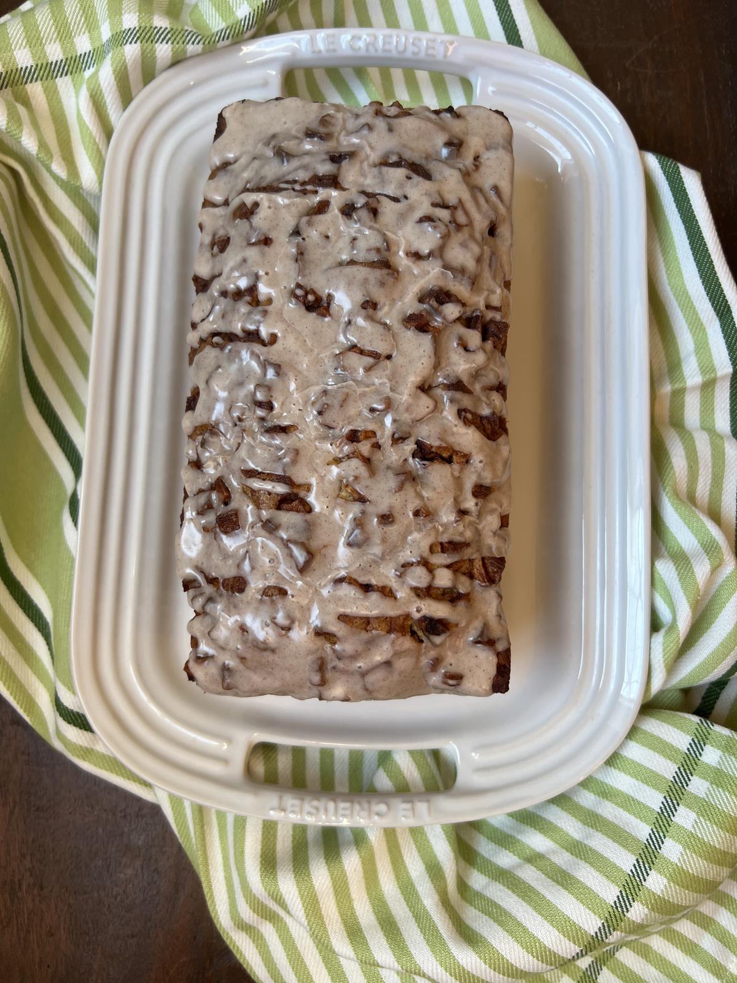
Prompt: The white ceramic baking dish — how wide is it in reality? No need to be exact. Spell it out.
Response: two hundred thirty-six millimetres

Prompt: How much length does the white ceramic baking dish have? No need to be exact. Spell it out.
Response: three hundred thirty-three millimetres

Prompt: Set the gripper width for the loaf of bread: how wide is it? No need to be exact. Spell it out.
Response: one hundred seventeen millimetres

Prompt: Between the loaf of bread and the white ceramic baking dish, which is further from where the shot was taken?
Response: the white ceramic baking dish

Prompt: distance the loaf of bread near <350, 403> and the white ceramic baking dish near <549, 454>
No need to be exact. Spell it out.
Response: one hundred eleven millimetres

